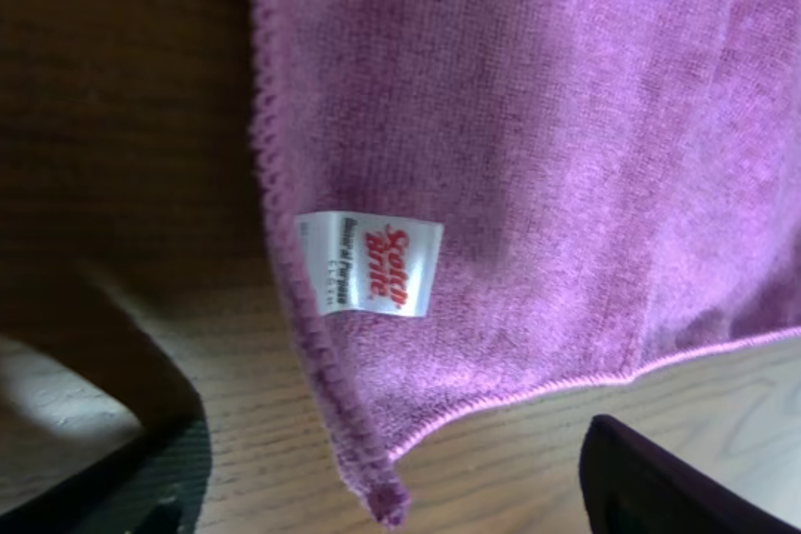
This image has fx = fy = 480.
How much reach is still needed along the approach axis to get level with the cloth at <619, 138>?
1. 3 inches
2. 1 inch
3. 5 inches
-> 1. 3 inches
How far above or below the gripper's pointing line does the cloth at <619, 138> sit in the in-hand camera?
1. down: 2 inches
2. up: 2 inches
-> 2. up: 2 inches
does the gripper's pointing line pass within 0.5 inches of the small white tag
1. No
2. Yes
-> 1. No
Would the hand remain short of the small white tag following a 0.41 inches forward move along its axis?
1. Yes
2. No
-> 1. Yes
